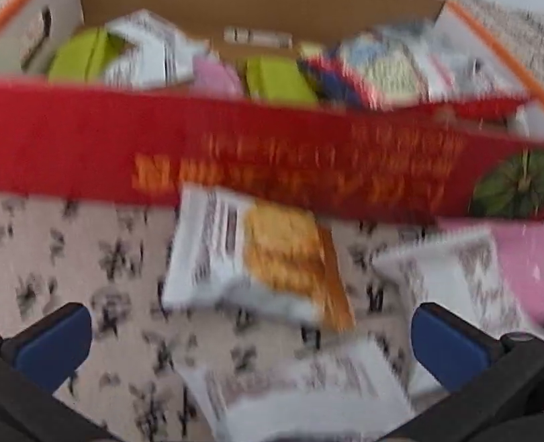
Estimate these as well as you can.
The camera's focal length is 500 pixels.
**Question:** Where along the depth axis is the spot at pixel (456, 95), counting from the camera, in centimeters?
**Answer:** 21.1 centimeters

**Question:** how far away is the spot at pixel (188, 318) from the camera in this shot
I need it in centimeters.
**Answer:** 20.0 centimeters

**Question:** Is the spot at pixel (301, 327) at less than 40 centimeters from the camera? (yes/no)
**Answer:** yes

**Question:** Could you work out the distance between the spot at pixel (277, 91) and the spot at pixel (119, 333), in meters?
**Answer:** 0.181 meters

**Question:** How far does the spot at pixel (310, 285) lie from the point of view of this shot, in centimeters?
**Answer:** 19.7 centimeters

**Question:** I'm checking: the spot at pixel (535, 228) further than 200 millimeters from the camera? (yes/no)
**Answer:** yes

